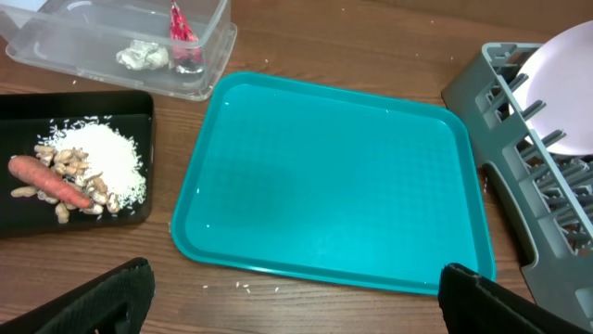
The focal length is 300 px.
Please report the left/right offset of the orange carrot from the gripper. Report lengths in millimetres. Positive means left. 305
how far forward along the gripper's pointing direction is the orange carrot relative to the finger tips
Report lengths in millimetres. 232
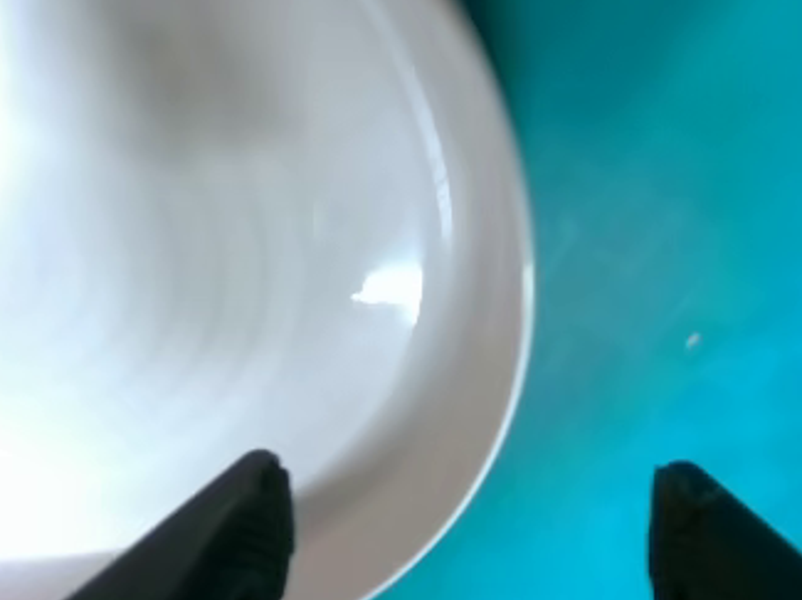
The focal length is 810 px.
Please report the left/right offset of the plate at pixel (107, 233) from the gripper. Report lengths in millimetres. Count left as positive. 59
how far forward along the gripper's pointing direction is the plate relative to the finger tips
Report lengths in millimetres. 44
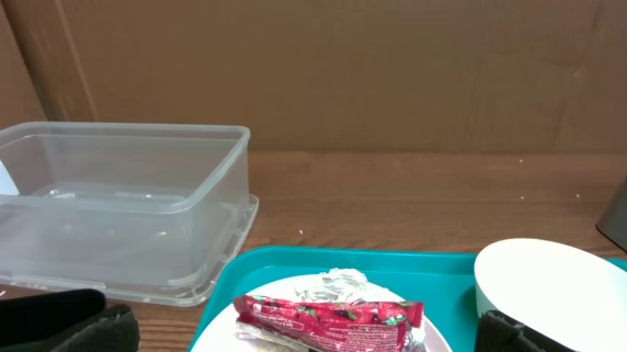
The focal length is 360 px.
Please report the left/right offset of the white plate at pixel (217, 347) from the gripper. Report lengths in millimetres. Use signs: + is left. 68
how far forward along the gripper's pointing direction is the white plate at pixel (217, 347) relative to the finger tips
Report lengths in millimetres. 119
